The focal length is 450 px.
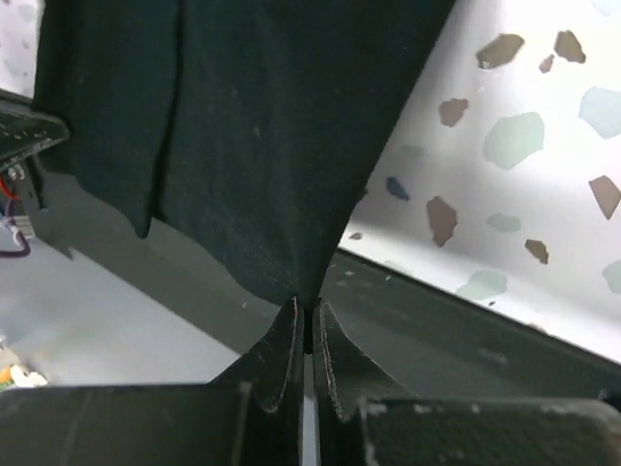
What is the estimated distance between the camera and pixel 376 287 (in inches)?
7.95

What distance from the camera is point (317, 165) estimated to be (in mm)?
176

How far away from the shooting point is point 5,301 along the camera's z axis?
0.628 metres

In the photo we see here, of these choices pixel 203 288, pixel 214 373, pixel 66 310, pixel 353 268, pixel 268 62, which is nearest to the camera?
pixel 268 62

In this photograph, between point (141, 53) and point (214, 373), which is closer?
point (141, 53)

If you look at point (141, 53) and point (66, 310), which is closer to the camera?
point (141, 53)

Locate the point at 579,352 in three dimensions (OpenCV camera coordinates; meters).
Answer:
(0.098, 0.043, 0.158)

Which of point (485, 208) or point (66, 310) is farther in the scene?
point (66, 310)

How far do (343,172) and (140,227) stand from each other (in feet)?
0.558

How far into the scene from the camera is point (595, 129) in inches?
5.01

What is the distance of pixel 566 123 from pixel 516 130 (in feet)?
0.046

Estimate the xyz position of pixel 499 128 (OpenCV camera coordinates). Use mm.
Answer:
(60, -33, 143)

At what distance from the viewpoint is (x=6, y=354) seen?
2.528ft

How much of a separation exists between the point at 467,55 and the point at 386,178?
0.053 metres

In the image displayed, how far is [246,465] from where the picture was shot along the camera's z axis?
0.039m

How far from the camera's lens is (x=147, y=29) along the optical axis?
210 millimetres

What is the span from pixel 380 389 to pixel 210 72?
16.6cm

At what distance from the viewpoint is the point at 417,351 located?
7.92 inches

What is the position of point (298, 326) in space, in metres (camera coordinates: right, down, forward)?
(-0.003, 0.024, 0.115)

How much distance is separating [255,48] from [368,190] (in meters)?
0.073

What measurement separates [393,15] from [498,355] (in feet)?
0.438

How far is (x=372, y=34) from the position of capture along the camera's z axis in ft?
0.490

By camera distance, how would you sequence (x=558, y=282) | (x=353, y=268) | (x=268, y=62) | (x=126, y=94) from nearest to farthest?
(x=558, y=282), (x=268, y=62), (x=353, y=268), (x=126, y=94)
